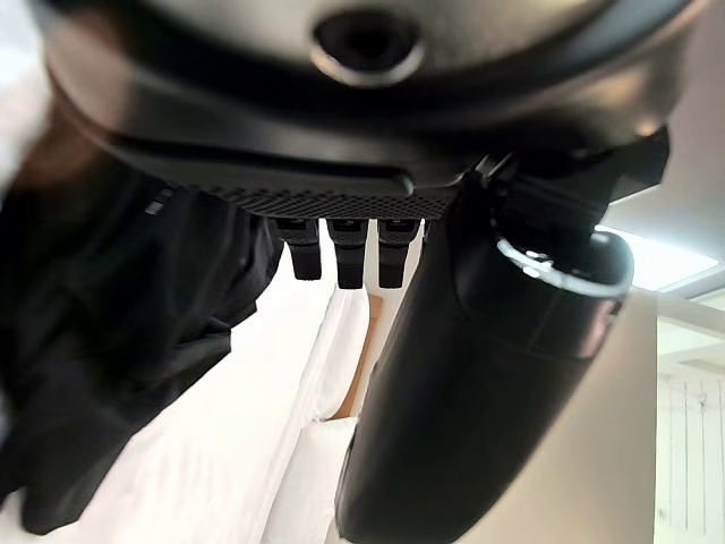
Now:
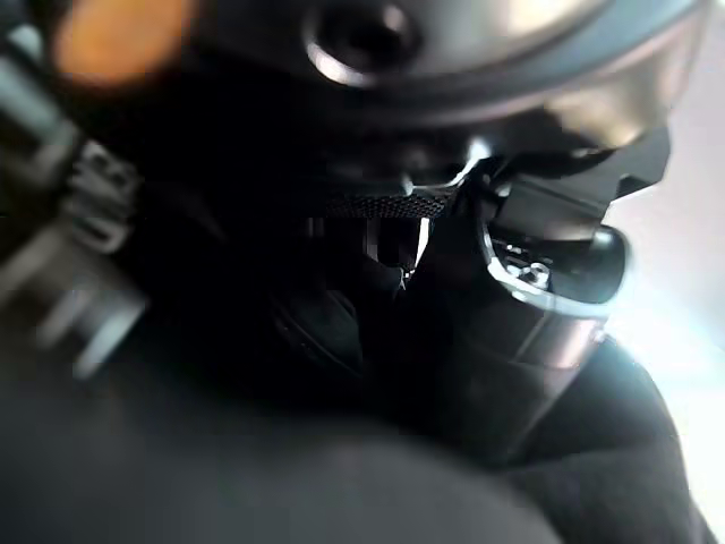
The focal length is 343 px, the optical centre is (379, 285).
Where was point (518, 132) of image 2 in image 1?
on the gripper
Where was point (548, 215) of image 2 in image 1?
moved
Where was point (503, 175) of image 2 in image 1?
on the gripper
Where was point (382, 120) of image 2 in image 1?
on the gripper
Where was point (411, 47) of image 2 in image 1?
on the gripper
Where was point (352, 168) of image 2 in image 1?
on the gripper
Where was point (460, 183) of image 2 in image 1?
on the gripper
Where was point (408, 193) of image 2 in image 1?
on the gripper
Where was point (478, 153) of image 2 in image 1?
on the gripper
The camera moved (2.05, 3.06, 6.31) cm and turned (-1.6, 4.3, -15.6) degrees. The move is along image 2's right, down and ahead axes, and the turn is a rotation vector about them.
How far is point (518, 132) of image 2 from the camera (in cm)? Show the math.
Match in image 1: it moves with the camera, so can't triangulate
Depth by eye ≈ 5.0 cm
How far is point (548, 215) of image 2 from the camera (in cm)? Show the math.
Match in image 1: it moved, so can't triangulate
Depth by eye ≈ 6.9 cm
